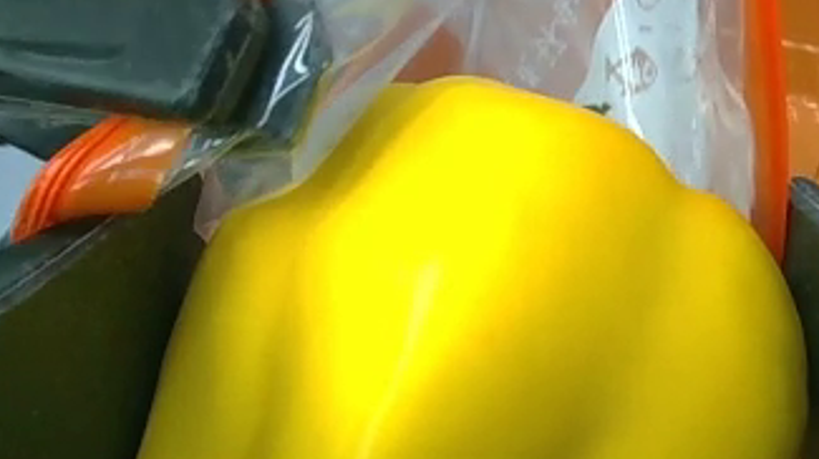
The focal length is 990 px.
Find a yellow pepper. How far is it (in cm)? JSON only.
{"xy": [480, 409], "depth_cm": 9.1}
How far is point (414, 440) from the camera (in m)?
0.09
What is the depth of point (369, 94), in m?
0.11
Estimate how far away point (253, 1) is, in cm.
10.0
